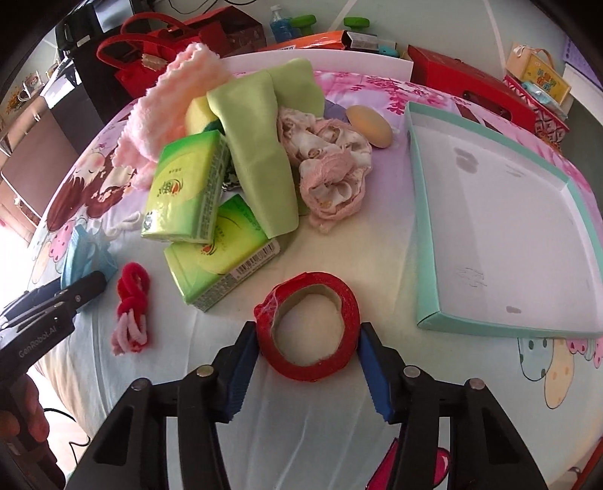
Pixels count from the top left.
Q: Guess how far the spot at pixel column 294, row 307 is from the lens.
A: 5.1 in.
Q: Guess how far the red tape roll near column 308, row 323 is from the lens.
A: 4.9 in.
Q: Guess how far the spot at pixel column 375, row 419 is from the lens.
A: 3.9 in.
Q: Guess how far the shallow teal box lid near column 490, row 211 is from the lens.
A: 6.0 in.
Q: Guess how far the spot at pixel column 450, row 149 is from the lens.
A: 7.4 in.
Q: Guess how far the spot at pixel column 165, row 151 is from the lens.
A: 4.6 in.
